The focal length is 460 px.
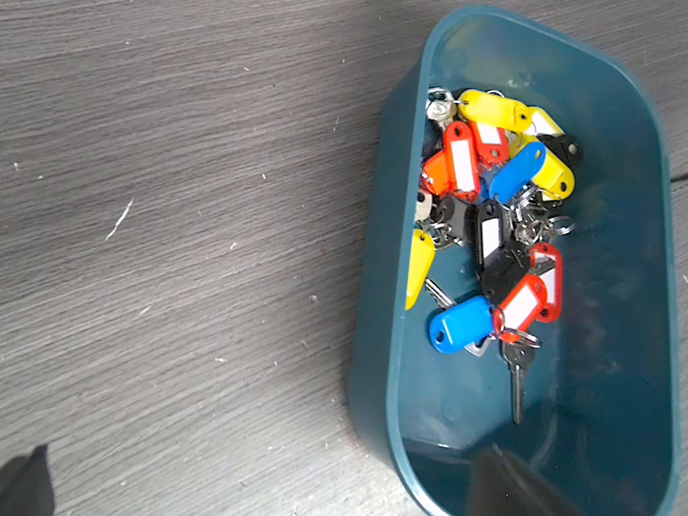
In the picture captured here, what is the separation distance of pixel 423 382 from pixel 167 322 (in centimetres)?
15.0

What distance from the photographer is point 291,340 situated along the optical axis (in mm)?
255

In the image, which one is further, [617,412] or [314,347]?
[617,412]

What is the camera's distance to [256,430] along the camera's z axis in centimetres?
24.0

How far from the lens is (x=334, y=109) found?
28.8 cm

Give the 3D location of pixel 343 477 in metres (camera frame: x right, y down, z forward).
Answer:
(-0.003, 0.109, 0.259)

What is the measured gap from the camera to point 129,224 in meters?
0.222

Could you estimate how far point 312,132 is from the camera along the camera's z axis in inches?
10.98

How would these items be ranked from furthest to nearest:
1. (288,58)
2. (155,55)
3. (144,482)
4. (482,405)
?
1. (482,405)
2. (288,58)
3. (155,55)
4. (144,482)

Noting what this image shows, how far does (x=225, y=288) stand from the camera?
0.793 ft

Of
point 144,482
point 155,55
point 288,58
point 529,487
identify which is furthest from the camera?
point 288,58

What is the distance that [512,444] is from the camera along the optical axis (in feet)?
1.004

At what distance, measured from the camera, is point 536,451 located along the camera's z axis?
1.020ft

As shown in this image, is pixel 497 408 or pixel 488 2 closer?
pixel 497 408

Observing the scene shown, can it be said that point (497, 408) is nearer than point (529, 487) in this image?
No

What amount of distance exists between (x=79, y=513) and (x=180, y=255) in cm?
12.1

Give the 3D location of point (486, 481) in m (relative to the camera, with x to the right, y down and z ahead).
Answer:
(0.026, 0.041, 0.102)

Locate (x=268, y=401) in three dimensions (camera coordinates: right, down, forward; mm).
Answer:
(-42, 71, 245)

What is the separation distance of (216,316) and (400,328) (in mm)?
95

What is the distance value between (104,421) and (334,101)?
0.215 m

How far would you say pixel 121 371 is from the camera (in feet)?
0.697

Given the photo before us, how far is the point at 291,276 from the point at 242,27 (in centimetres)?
14.6

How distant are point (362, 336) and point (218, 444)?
8.9 centimetres
